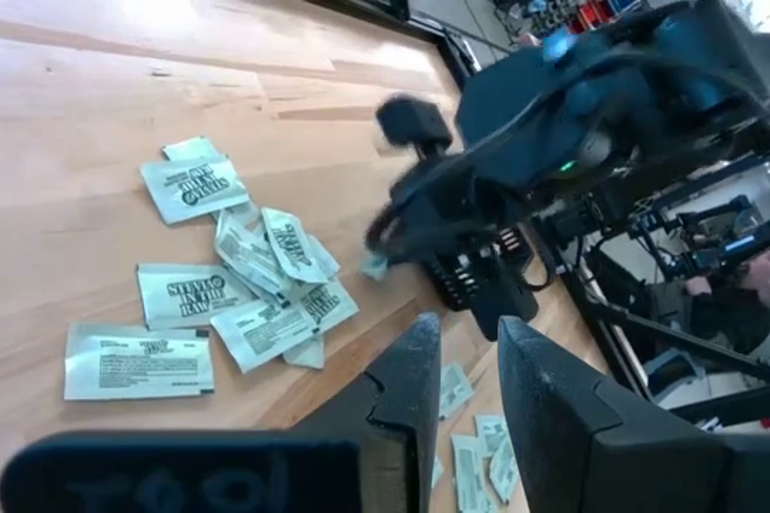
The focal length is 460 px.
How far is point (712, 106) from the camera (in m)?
0.24
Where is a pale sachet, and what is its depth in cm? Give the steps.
Pixel: (190, 292)
Endpoints: (141, 296), (253, 296)
Size in pixels = 253 - 141 = 112 px
Actual size ≈ 6.0 cm
Depth = focal length · actual size / size in pixels = 460 · 6.0 / 112 = 24.6 cm
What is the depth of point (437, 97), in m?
0.66
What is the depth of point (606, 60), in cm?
21.3
